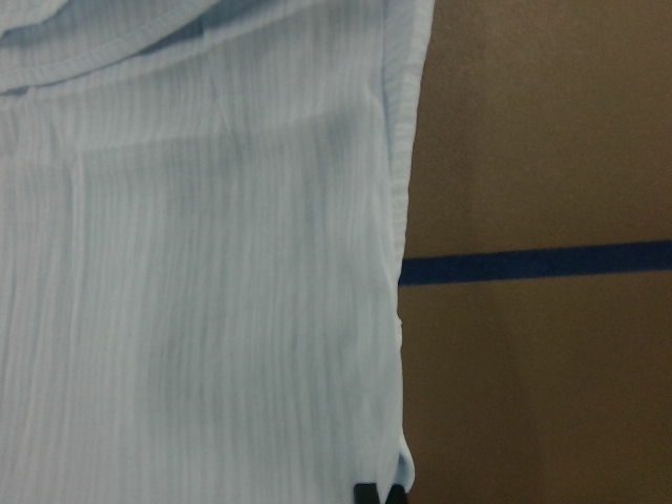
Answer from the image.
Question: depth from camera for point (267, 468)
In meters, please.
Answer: approximately 0.176m

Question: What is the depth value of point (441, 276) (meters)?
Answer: approximately 0.175m

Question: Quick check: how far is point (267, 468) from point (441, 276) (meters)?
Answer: approximately 0.094m

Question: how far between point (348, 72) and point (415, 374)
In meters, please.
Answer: approximately 0.112m

